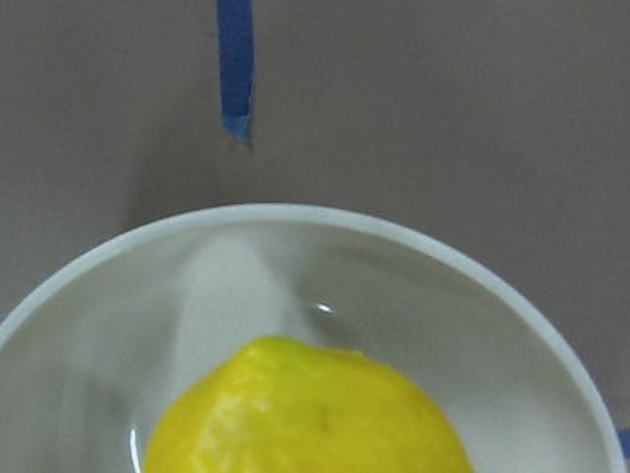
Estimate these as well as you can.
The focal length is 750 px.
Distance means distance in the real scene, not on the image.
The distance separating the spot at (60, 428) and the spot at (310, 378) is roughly 0.099m.
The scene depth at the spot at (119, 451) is 0.217m.
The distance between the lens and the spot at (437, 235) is 0.220m.
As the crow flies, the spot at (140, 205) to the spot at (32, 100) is 0.043m.
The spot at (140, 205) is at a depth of 0.218m.
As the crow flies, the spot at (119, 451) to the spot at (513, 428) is 0.116m.
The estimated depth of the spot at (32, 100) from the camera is 0.212m.
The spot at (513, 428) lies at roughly 0.219m from the camera.
